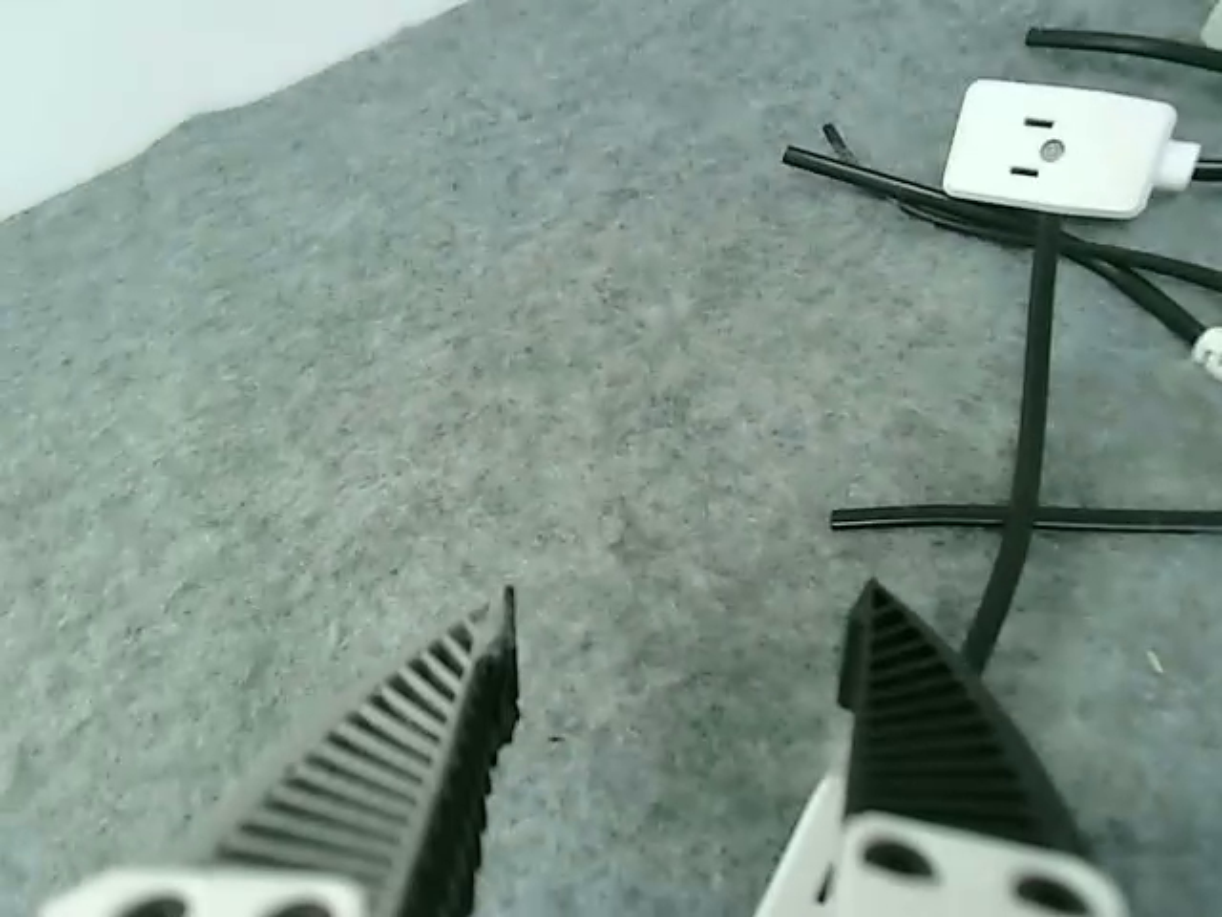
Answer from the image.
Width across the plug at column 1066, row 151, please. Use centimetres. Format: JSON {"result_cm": 3}
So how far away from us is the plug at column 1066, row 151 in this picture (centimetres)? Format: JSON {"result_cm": 22}
